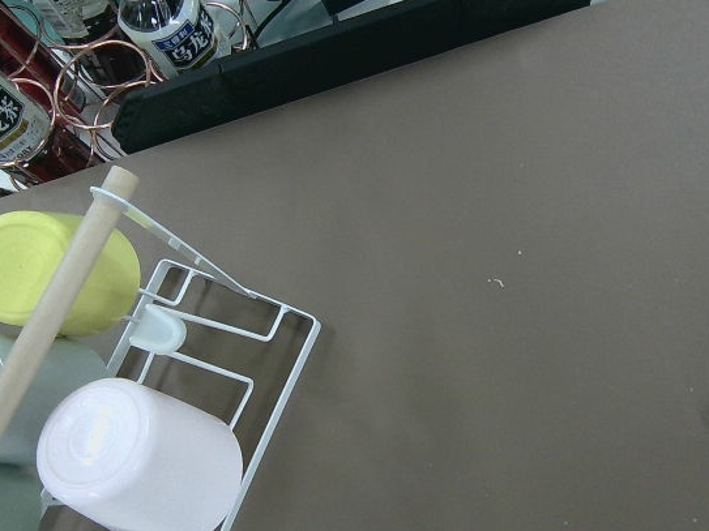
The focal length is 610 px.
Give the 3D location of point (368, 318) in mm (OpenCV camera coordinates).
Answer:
(10, 37, 423)

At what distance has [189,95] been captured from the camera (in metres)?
0.467

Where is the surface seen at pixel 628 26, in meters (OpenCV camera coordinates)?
(0.209, -0.182, 0.463)

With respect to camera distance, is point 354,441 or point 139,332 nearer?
point 139,332

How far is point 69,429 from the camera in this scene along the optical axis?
0.265m

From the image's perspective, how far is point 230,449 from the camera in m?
0.322

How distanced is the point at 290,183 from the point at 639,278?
259 millimetres

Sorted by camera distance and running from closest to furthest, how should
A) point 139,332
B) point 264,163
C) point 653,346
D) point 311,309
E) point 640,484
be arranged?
1. point 139,332
2. point 640,484
3. point 653,346
4. point 311,309
5. point 264,163

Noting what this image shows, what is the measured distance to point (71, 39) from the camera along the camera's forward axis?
0.551m

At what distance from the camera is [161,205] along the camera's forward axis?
0.483 m

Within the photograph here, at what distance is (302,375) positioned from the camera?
0.419 m

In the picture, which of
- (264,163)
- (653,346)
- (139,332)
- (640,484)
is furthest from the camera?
(264,163)

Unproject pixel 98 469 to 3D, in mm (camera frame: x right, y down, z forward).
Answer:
(-107, 85, 255)

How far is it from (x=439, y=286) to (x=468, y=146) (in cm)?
11.1

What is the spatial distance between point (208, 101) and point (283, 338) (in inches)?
7.66

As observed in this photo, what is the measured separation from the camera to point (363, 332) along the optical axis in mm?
421

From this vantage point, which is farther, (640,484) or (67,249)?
(640,484)

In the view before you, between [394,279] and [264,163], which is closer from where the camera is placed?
[394,279]

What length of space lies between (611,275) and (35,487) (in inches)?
14.84

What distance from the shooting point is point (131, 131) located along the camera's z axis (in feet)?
1.603

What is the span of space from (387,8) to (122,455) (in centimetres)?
34.9

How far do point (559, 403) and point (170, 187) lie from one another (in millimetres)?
332

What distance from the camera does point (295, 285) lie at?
0.441 meters
